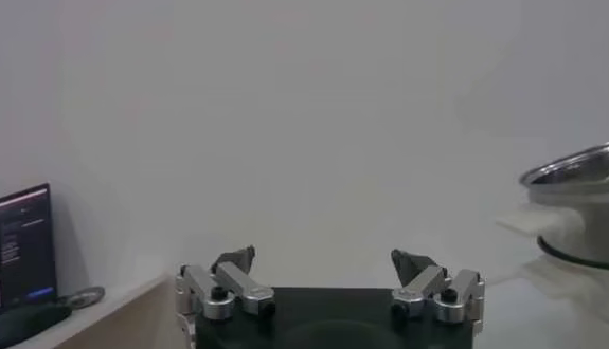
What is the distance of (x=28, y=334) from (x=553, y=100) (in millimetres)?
949

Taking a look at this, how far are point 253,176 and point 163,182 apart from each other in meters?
0.206

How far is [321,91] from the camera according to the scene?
2.319ft

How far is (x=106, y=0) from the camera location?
772mm

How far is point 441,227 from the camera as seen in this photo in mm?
677

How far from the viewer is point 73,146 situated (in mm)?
799

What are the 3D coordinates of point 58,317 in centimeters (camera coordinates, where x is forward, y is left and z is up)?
(53.8, 37.7, -22.0)

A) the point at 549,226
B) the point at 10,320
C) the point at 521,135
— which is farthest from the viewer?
the point at 521,135

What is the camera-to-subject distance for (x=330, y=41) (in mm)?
701

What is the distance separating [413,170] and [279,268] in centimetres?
33.9

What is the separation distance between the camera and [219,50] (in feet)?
2.418

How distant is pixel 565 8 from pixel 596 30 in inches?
2.77

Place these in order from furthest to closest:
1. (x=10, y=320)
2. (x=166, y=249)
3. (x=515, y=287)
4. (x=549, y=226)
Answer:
(x=166, y=249) > (x=515, y=287) > (x=10, y=320) > (x=549, y=226)

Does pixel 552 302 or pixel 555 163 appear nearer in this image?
pixel 555 163

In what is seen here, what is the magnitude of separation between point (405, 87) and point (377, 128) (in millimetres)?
96

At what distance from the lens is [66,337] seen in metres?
0.487

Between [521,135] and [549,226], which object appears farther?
[521,135]

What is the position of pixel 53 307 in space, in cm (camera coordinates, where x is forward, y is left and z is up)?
(54.1, 38.8, -20.5)

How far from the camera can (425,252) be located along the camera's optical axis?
0.683 metres

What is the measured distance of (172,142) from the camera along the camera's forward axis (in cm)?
76.2

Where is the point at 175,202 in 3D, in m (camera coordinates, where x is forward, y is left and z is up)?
(0.766, 0.282, -0.061)

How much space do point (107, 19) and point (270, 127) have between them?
444mm
